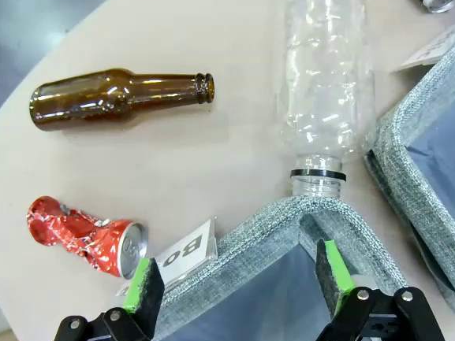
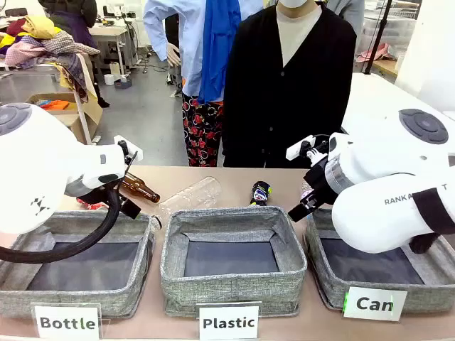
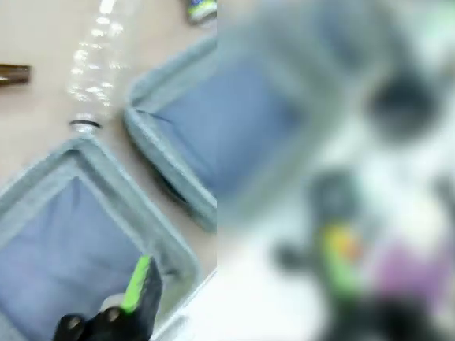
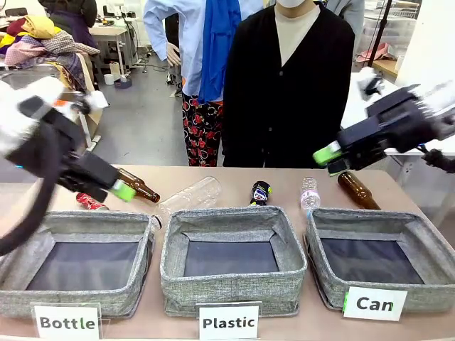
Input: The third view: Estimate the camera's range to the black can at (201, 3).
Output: 432 mm
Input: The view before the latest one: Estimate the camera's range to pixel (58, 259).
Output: 300 mm
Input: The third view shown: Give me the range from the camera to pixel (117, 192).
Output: 312 mm
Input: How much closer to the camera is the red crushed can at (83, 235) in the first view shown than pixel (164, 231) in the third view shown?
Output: 86 mm
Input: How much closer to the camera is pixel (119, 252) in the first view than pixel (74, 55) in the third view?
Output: 139 mm
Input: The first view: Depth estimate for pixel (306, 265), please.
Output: 230 mm
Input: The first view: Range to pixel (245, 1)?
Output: 275 mm
